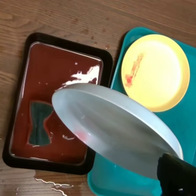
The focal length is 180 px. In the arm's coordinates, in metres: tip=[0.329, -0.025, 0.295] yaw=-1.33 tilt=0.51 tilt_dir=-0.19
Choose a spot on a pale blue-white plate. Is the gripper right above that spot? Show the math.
Pale blue-white plate: pixel (116, 130)
Spot straight below the gripper: (41, 113)
Error right in the picture ~ 0.091 m
Error up in the picture ~ -0.010 m
Picture right, in the arm's axes = (cos(yaw), sin(yaw)) = (cos(-1.33), sin(-1.33)) = (0.238, -0.971)
Picture up, in the arm's axes = (-sin(yaw), cos(yaw)) = (0.971, 0.238)
Move = error right * picture right + error up * picture up = 0.091 * (0.238, -0.971) + (-0.010) * (0.971, 0.238) = (0.012, -0.091) m
Target = tip + move = (0.329, -0.025) + (0.012, -0.091) = (0.341, -0.116) m
Distance to move = sqrt(0.012**2 + (-0.091)**2) = 0.092 m
Lined up (within 0.02 m)? 0.092 >= 0.02, so no
